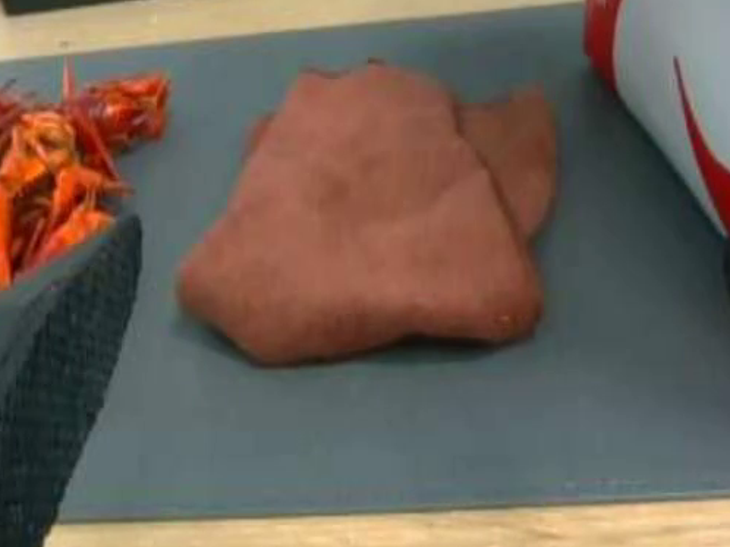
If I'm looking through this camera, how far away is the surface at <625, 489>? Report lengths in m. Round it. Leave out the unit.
0.21

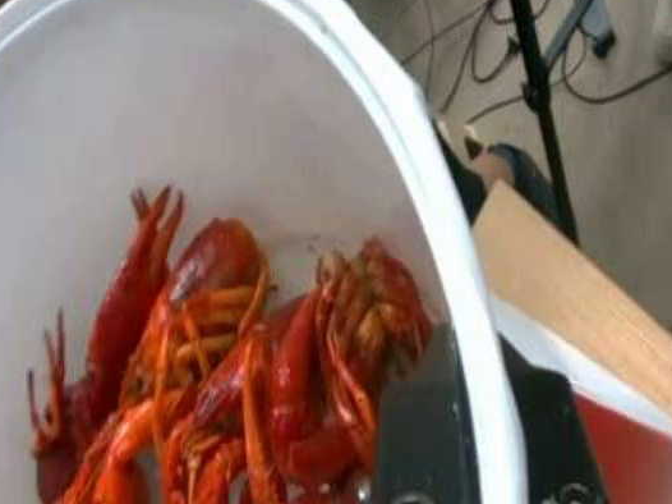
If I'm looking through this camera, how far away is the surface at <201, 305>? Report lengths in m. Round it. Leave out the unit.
0.22

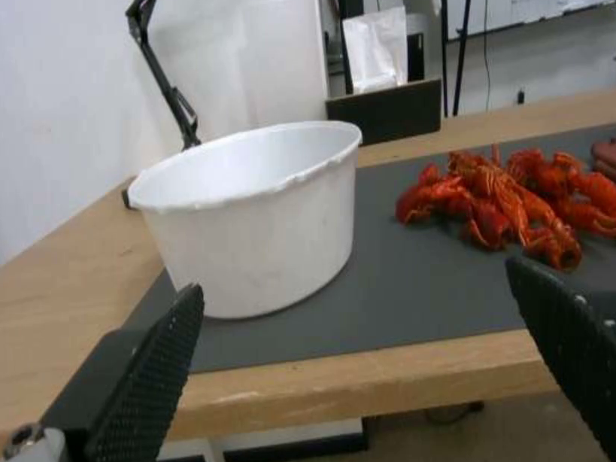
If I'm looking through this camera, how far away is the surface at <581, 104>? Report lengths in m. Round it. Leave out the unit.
0.73

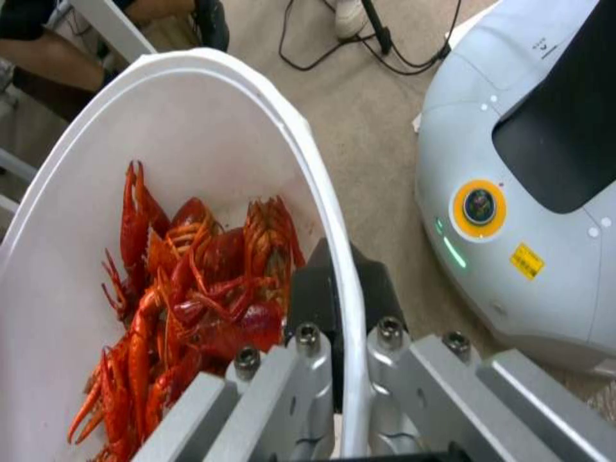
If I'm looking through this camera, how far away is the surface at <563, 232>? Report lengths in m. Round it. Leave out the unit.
0.49

